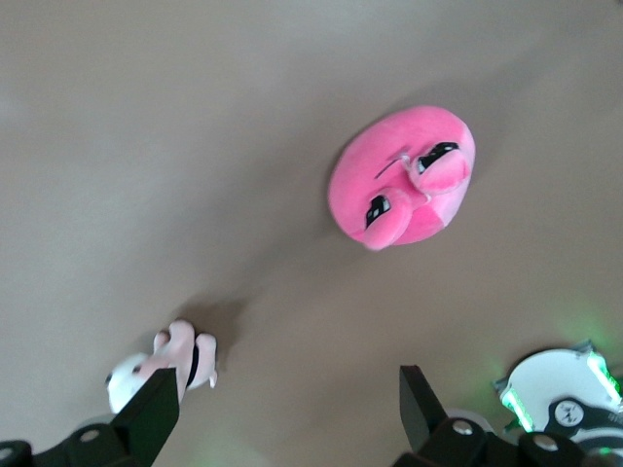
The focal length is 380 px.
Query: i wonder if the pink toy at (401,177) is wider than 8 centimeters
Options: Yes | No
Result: Yes
